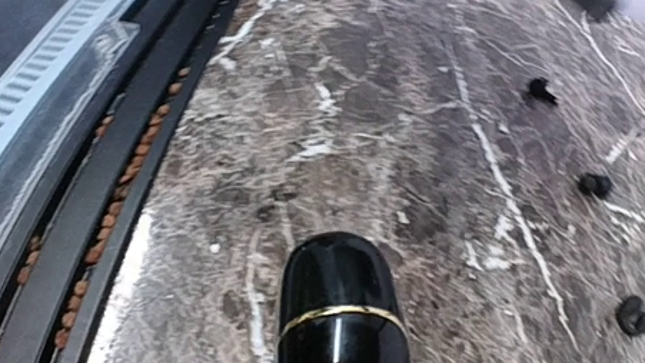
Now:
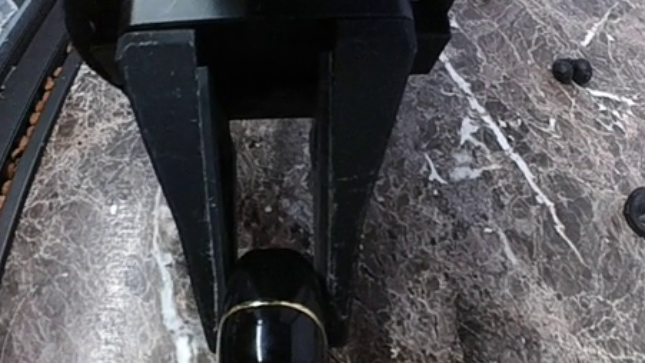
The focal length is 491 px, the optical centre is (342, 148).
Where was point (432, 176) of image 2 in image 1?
[471, 262]
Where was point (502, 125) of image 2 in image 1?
[531, 226]
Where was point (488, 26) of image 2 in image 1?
[531, 134]
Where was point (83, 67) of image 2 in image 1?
[187, 113]
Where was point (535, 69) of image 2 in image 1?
[565, 179]
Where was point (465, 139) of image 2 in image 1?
[500, 235]
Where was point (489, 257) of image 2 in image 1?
[506, 334]
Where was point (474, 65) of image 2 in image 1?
[516, 169]
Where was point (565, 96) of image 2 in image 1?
[585, 207]
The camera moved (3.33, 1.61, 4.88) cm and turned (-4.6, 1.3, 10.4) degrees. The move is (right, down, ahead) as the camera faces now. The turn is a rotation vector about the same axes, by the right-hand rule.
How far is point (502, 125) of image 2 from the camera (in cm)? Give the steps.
Match in image 1: (531, 226)
Lens distortion: too large to triangulate
Depth by eye ≈ 24.8 cm
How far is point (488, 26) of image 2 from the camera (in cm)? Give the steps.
Match in image 1: (531, 134)
Lens distortion: too large to triangulate
Depth by eye ≈ 31.1 cm
